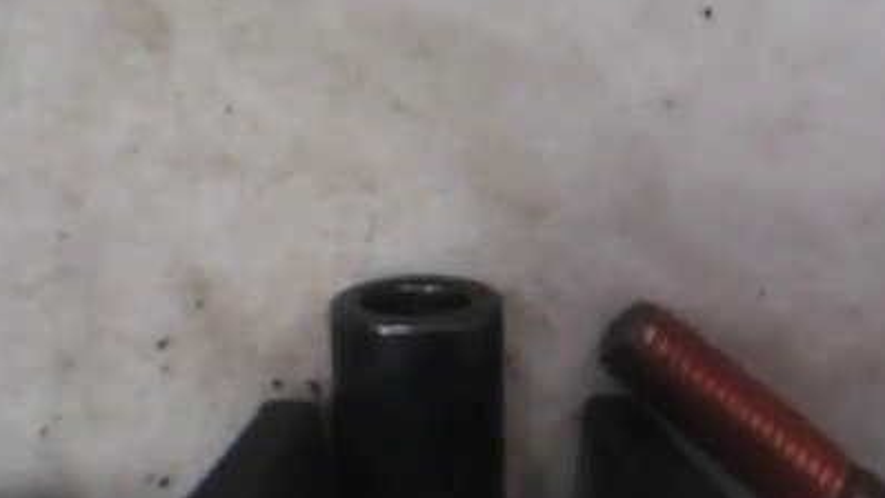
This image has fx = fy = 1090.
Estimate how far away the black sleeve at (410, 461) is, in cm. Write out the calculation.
Physical span ≈ 1.7 cm
Opposite edges: (334, 461), (505, 461)
Span in the image = 505 - 334 = 171 px
Depth = focal length × physical span / span in the image = 1090 × 1.7 / 171 = 10.8 cm
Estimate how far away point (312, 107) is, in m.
0.116
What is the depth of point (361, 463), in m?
0.108
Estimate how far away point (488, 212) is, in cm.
11.8
